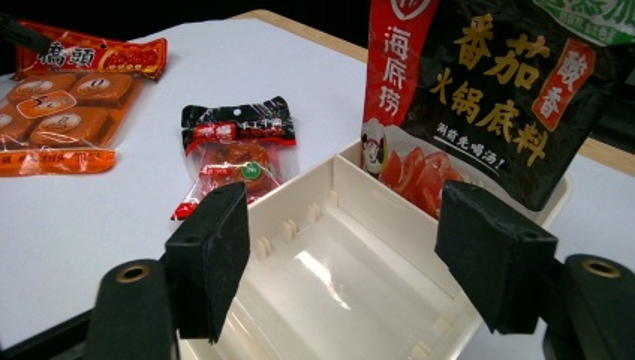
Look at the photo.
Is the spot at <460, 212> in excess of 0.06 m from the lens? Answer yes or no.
Yes.
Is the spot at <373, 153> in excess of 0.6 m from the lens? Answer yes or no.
No.
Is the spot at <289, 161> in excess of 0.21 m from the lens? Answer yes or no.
Yes.
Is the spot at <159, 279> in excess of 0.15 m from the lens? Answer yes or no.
No.
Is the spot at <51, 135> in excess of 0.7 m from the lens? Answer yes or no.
No.
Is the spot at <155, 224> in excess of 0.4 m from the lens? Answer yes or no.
No.
